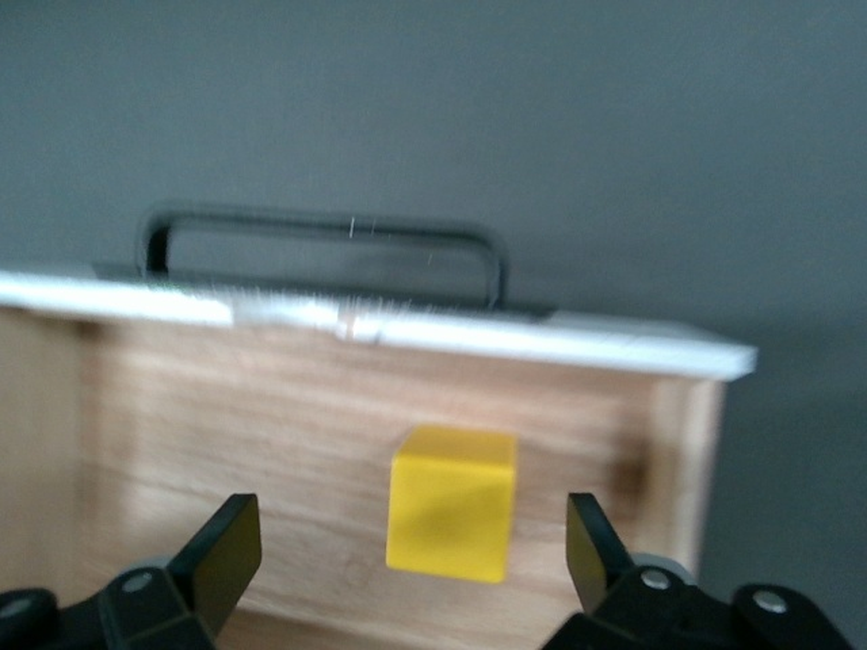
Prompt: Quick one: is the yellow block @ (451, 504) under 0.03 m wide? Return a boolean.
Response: false

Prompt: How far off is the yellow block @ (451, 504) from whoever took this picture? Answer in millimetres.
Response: approximately 194 mm

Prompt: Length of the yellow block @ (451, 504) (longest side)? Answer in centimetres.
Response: approximately 6.5 cm

